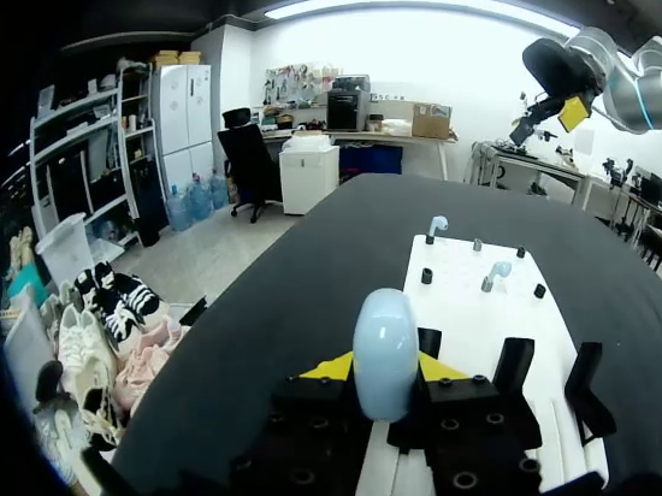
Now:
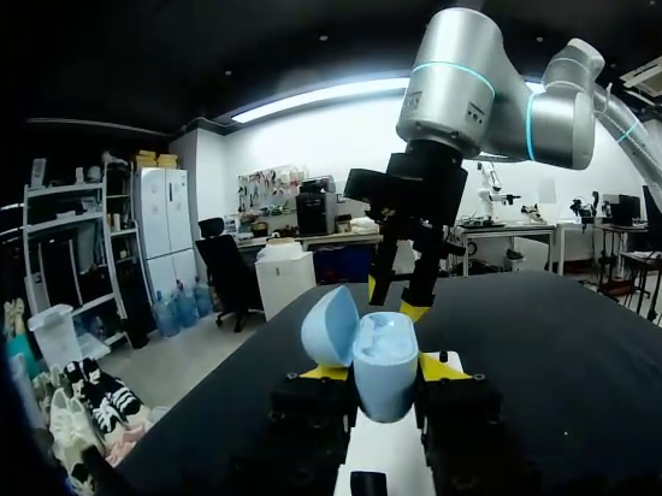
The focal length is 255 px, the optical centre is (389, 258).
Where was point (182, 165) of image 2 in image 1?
[206, 60]
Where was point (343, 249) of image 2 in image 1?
[370, 148]
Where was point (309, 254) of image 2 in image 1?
[336, 148]
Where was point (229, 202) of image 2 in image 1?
[254, 95]
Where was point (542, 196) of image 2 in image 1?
[578, 144]
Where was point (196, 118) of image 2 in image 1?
[224, 15]
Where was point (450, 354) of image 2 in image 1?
[524, 252]
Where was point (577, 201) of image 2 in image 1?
[610, 161]
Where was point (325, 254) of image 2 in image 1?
[351, 151]
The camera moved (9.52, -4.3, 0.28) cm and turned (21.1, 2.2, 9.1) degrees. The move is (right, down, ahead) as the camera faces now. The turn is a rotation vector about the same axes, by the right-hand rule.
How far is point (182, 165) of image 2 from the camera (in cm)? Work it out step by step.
Same point in image 1: (206, 60)
Lens distortion: too large to triangulate
Depth by eye ≈ 253.4 cm
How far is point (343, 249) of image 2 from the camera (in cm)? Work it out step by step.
Same point in image 1: (370, 148)
Lens distortion: too large to triangulate
Depth by eye ≈ 277.3 cm
